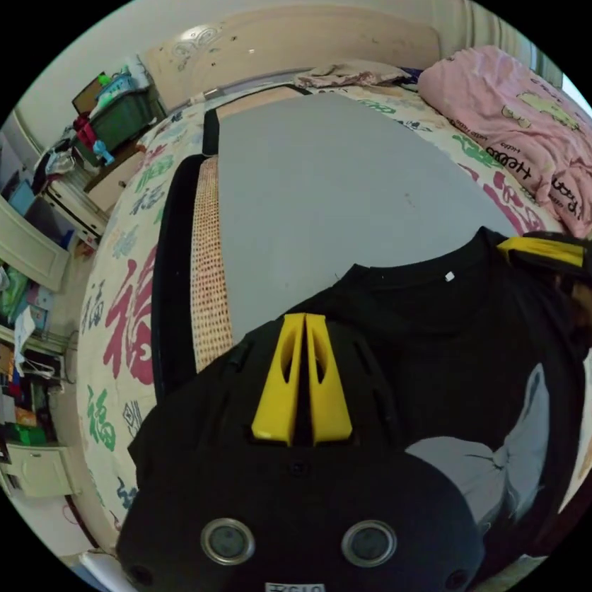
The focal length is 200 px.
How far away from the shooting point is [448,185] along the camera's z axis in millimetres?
298

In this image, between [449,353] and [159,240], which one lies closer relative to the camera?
[449,353]

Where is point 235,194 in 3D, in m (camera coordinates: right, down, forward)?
(-0.119, -0.199, 0.355)

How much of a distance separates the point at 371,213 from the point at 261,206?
7.18 inches

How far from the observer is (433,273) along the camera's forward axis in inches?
8.92

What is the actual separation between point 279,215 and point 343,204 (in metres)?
0.104

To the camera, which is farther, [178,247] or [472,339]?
[178,247]

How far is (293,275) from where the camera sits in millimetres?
261

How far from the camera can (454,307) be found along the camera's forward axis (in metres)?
0.201

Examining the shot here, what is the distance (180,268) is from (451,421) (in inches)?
17.02

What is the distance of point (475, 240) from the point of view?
0.779ft

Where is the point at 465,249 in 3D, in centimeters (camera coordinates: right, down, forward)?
(25.8, -7.8, 23.5)

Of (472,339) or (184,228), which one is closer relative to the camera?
(472,339)

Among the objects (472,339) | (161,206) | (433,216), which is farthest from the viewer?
(161,206)

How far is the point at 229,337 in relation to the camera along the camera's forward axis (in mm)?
240

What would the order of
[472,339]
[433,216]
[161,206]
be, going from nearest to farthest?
[472,339] < [433,216] < [161,206]

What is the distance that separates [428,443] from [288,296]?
9.68 inches

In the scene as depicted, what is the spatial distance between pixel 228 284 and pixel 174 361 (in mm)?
130

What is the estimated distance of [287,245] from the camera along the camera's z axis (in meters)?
0.282

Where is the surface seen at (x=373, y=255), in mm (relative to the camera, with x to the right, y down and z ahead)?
(103, -55, 255)

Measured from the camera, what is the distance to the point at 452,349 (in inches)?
7.21

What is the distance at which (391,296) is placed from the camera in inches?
8.68

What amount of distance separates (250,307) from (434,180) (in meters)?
0.423
